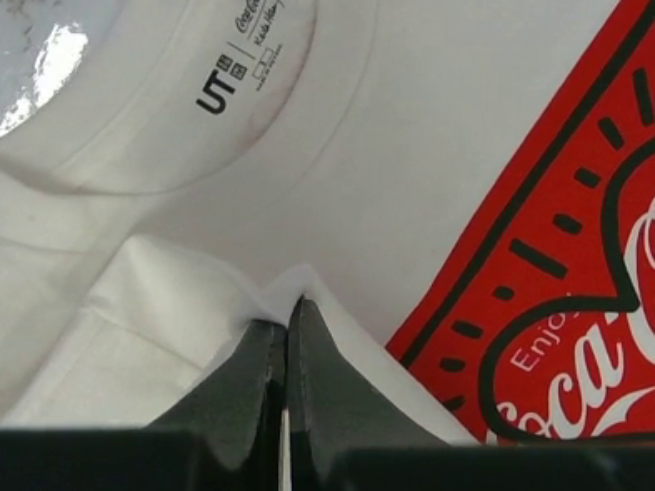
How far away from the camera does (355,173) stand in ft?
0.859

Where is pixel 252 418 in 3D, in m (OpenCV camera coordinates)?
(-0.010, 0.022, 0.083)

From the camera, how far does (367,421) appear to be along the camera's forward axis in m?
0.083

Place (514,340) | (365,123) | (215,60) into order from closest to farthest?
(215,60) → (365,123) → (514,340)

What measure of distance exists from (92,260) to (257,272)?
6.4 cm

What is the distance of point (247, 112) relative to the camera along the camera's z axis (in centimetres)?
24.4

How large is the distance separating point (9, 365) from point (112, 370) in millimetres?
41

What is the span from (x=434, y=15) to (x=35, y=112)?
15.2 cm

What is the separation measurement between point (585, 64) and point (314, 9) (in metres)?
0.116

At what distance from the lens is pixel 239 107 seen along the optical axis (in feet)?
0.795

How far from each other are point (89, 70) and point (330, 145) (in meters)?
0.093

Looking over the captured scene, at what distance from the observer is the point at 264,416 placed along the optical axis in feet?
0.281

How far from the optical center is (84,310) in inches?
9.53

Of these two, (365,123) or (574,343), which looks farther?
(574,343)

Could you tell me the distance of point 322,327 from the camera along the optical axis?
0.127 metres

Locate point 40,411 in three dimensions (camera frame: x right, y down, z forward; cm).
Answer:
(-11.2, 6.5, 25.0)

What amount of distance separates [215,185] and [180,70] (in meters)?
0.045

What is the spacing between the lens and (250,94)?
242 mm

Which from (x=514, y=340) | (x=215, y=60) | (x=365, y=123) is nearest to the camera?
(x=215, y=60)

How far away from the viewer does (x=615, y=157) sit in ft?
0.945

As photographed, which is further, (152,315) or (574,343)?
(574,343)

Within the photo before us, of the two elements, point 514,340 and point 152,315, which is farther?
point 514,340

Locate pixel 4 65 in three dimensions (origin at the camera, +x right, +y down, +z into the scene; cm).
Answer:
(-11.2, -6.2, 21.8)
